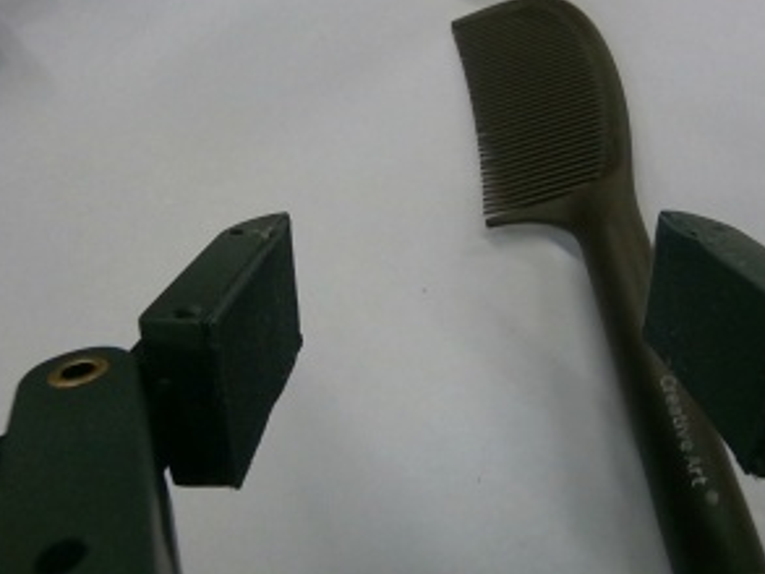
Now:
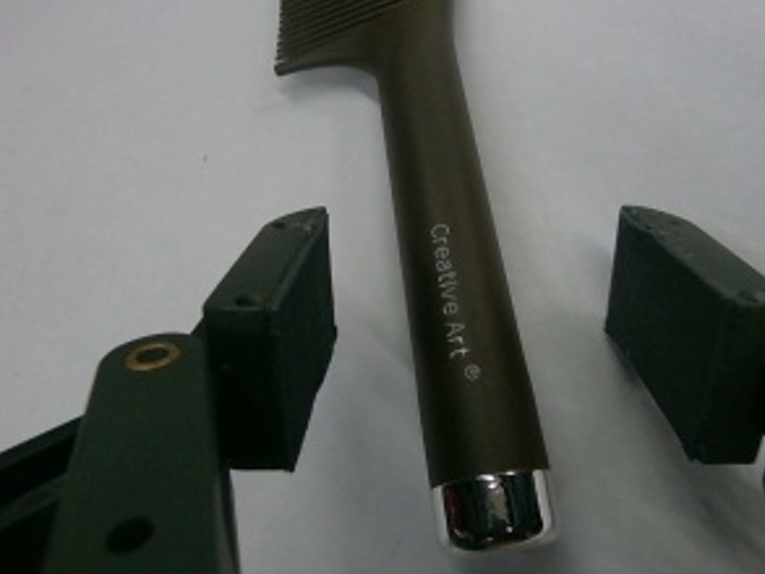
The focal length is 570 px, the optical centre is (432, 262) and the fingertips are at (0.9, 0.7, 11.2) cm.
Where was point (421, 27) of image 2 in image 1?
[616, 201]
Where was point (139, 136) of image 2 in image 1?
[362, 266]
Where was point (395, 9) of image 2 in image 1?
[591, 183]
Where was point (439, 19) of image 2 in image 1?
[628, 195]
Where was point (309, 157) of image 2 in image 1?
[512, 295]
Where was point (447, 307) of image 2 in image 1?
[683, 444]
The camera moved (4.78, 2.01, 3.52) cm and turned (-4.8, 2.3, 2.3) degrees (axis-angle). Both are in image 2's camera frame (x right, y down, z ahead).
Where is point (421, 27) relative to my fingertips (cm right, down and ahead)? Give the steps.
In image 1: (616, 201)
Lens distortion: small
Without the rotation = (616, 201) rotated by (4.8, -2.3, -2.3) degrees = (590, 146)
Shift in x = 590 - 421 = 169 px
Pixels from centre = 590 - 432 = 158 px
Depth = (focal length * move right - pixels from centre * move ahead) / shift = (570 * 4.78 - 158 * 3.52) / 169 = (2724.6 - 556.16) / 169 = 2168.44 / 169 = 12.8 cm
Right of the camera = (x - centre x) * depth / focal length = (421 - 432) * 12.8 / 570 = -0.2 cm
Down from the camera = (y - centre y) * depth / focal length = (27 - 262) * 12.8 / 570 = -5.3 cm
Offset = (right, down, depth) - fingertips = (-0.2, -5.3, 12.8) - (0.9, 0.7, 11.2) = (-1.1, -6.0, 1.6) cm
Between the fingers? no
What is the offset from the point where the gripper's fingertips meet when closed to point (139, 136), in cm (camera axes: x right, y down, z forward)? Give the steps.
In image 1: (362, 266)
Lens distortion: small
Without the rotation = (362, 266) rotated by (4.8, -2.3, -2.3) degrees = (338, 221)
Shift in x = 338 - 139 = 199 px
Pixels from centre = 338 - 432 = -94 px
Depth = (focal length * move right - pixels from centre * move ahead) / shift = (570 * 4.78 - (-94) * 3.52) / 199 = (2724.6 - (-330.88)) / 199 = 3055.48 / 199 = 15.4 cm
Right of the camera = (x - centre x) * depth / focal length = (139 - 432) * 15.4 / 570 = -7.9 cm
Down from the camera = (y - centre y) * depth / focal length = (136 - 262) * 15.4 / 570 = -3.4 cm
Offset = (right, down, depth) - fingertips = (-7.9, -3.4, 15.4) - (0.9, 0.7, 11.2) = (-8.8, -4.1, 4.2) cm
Between the fingers? no
